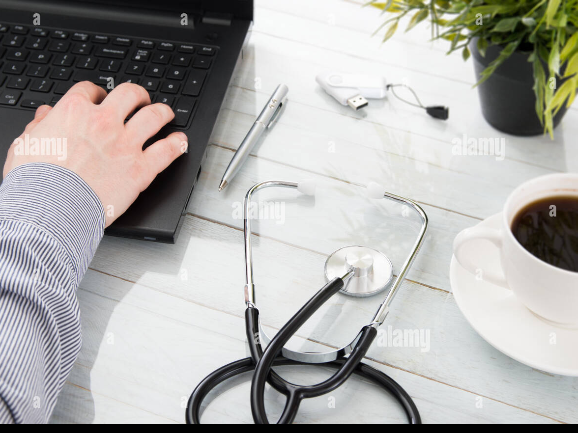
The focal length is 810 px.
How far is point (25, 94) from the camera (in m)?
0.845
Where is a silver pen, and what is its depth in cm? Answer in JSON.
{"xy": [254, 132], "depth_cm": 84.4}
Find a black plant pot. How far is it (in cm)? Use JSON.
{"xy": [509, 93], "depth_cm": 83.0}
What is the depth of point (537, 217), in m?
0.682
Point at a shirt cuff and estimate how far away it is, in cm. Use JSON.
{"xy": [53, 208], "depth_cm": 70.4}
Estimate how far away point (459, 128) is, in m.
0.879
